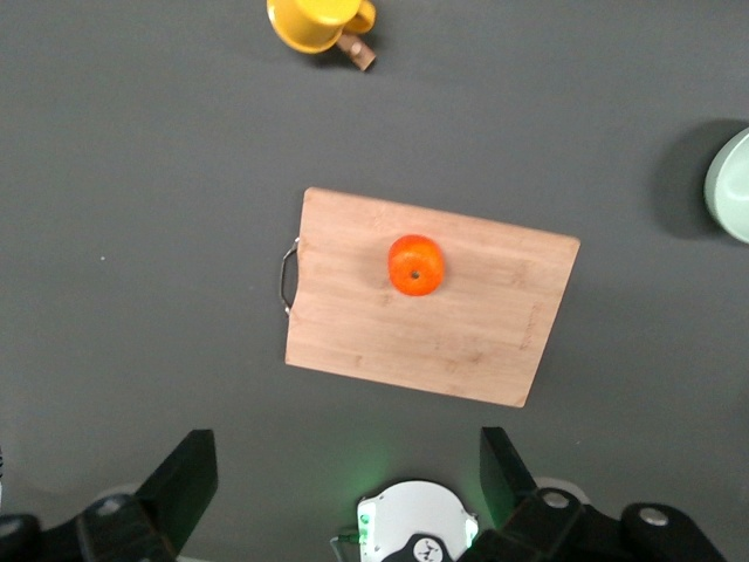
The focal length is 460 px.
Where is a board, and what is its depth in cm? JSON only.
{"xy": [468, 329], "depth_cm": 58.0}
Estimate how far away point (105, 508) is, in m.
0.103
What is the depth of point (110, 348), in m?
0.637
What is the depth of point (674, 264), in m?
0.549
